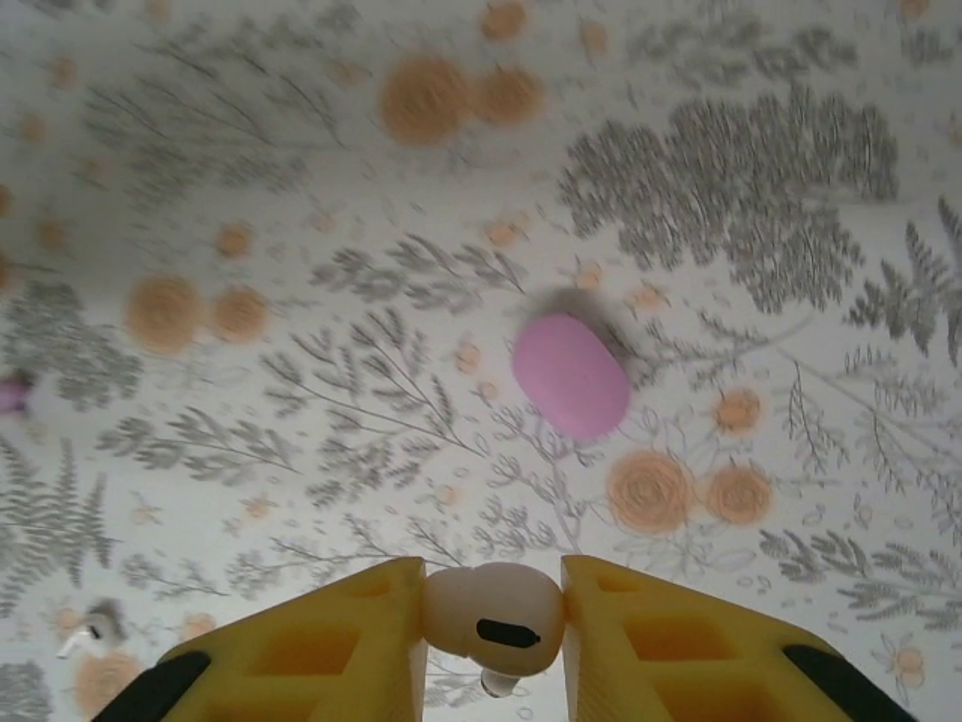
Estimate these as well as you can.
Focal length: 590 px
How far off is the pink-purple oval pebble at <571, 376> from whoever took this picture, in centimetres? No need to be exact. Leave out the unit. 26
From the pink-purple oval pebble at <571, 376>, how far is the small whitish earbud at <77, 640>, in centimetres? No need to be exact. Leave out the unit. 29
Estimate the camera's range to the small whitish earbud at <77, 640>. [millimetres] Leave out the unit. 301
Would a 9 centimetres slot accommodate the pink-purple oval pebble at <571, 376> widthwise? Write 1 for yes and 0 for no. 1
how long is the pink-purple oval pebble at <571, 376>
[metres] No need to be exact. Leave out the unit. 0.06
